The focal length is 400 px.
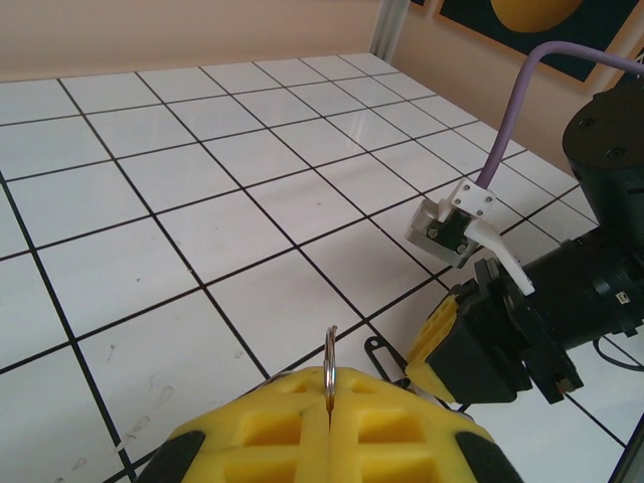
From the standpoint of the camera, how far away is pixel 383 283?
38.0cm

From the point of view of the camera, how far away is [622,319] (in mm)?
212

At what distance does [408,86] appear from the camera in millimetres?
760

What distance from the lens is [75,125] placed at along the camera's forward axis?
1.493ft

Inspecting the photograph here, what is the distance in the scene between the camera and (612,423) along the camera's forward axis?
1.050ft

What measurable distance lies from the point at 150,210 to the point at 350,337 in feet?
0.743

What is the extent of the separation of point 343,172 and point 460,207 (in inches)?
11.45

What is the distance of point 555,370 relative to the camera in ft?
0.698

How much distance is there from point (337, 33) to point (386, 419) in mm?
862

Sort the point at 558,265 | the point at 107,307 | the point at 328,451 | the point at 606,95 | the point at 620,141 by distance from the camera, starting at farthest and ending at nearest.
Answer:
1. the point at 107,307
2. the point at 558,265
3. the point at 606,95
4. the point at 620,141
5. the point at 328,451

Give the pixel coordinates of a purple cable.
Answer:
(513, 111)

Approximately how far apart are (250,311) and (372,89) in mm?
532

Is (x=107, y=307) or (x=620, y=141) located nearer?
(x=620, y=141)

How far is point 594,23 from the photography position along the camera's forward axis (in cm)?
60.2

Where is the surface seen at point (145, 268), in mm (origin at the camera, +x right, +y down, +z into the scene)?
(-147, 21, 334)

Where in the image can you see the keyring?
[329,362]

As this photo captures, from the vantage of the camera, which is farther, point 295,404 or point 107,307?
point 107,307

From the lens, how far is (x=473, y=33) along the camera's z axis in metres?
0.742

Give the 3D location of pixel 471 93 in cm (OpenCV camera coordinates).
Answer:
(29.6, -29.4, 77.3)
